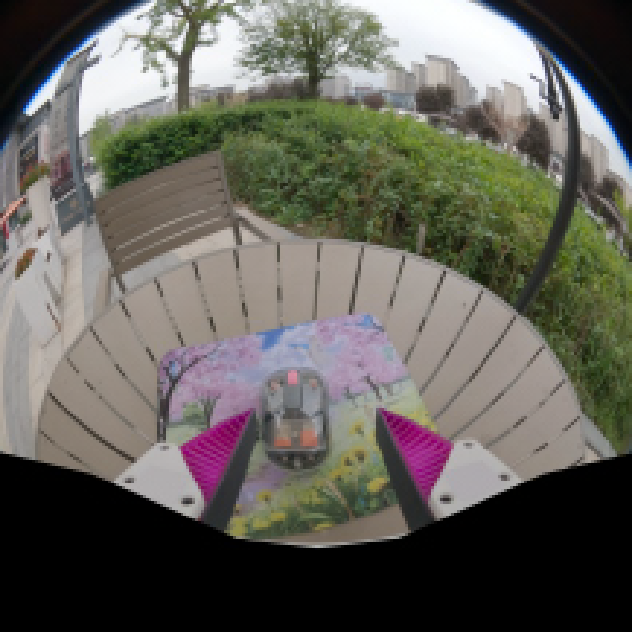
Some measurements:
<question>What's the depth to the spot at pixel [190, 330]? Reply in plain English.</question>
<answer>By my estimate, the spot at pixel [190, 330] is 12.0 inches from the camera.</answer>
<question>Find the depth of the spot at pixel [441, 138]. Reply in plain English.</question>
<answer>Along the camera's viewing axis, the spot at pixel [441, 138] is 74.9 inches out.</answer>
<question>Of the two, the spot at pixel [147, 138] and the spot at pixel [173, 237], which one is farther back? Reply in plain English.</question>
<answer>Looking at the spot at pixel [147, 138] and the spot at pixel [173, 237], the one further back is the spot at pixel [147, 138].</answer>
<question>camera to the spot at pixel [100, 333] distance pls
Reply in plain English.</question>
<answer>Seen from the camera, the spot at pixel [100, 333] lies at a depth of 11.3 inches.</answer>
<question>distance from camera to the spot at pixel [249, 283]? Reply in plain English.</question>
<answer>By my estimate, the spot at pixel [249, 283] is 14.5 inches from the camera.</answer>
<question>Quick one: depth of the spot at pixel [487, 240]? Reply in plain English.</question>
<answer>Seen from the camera, the spot at pixel [487, 240] lies at a depth of 43.6 inches.</answer>
